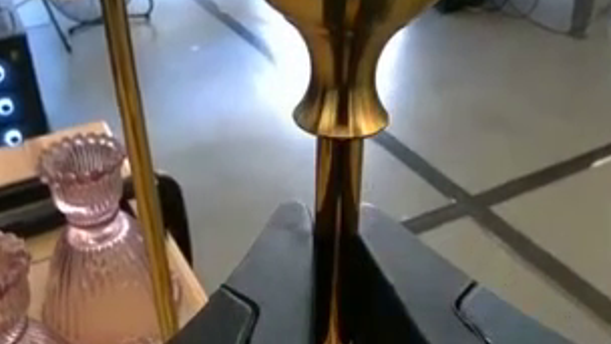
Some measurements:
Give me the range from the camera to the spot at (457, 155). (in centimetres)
227.3 centimetres
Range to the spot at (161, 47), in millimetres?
3157 millimetres
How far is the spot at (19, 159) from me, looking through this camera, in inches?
28.1 inches
